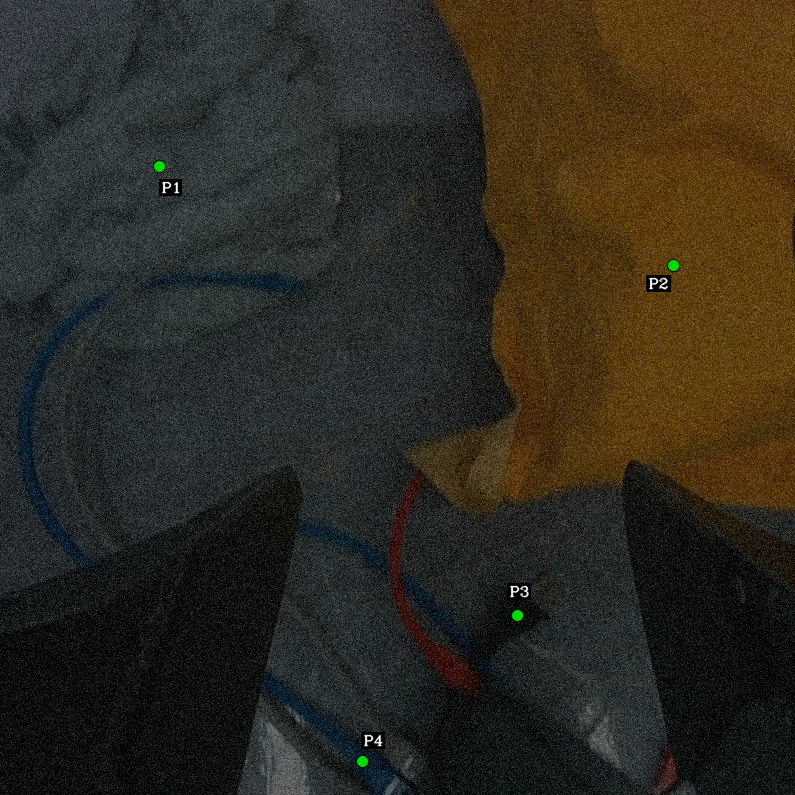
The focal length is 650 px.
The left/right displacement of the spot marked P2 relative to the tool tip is 10.4 cm to the right.
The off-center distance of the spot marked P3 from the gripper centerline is 3.0 cm to the right.
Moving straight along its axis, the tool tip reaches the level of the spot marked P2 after 17.3 cm.
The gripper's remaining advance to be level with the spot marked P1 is 26.9 cm.
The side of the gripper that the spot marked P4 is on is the left.
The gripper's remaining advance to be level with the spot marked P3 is 5.6 cm.
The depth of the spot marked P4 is 32.3 cm.
